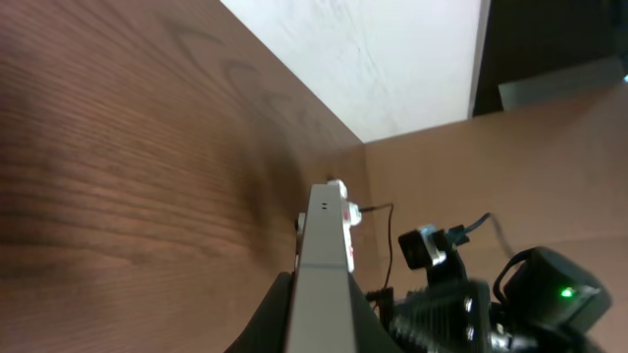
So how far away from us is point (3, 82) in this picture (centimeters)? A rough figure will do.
20 cm
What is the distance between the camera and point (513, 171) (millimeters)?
962 mm
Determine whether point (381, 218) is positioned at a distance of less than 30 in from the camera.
no
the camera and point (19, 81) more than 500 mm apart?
no
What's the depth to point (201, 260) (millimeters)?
334 mm
